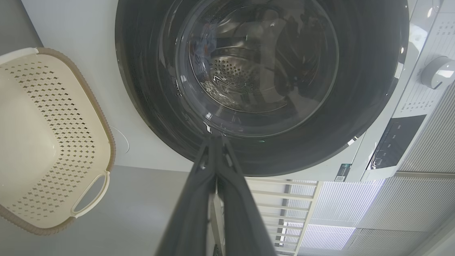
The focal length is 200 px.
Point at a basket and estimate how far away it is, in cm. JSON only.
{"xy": [38, 149], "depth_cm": 39.9}
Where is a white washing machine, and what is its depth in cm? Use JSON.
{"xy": [85, 20], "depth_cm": 33.6}
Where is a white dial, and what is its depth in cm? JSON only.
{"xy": [439, 75], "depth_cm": 29.6}
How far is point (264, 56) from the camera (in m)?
0.348
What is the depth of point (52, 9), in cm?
33.5
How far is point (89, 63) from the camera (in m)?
0.384
